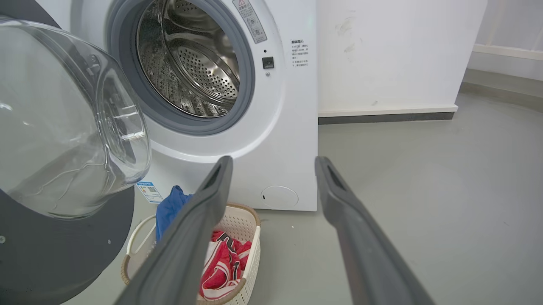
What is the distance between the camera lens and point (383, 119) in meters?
1.069

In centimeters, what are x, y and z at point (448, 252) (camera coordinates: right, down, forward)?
(48.4, 27.3, 53.9)

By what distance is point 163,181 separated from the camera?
688 mm

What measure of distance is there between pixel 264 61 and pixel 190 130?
27.5cm

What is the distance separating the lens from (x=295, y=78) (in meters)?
0.414

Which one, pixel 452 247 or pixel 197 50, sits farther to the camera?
pixel 197 50

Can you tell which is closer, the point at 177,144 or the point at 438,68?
the point at 177,144

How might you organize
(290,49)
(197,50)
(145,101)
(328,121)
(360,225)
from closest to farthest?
(360,225), (290,49), (145,101), (197,50), (328,121)

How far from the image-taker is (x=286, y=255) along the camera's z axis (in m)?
0.598

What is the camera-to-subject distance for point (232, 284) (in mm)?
446

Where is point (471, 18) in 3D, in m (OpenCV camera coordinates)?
(0.812, -0.536, 0.783)

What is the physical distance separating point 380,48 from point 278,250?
0.909m

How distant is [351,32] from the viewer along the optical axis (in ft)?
2.838

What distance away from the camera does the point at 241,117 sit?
0.517 metres

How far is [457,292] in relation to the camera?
0.463 m

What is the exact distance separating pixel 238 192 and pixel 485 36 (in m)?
1.673

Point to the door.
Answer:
(63, 254)

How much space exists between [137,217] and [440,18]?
1.412 m
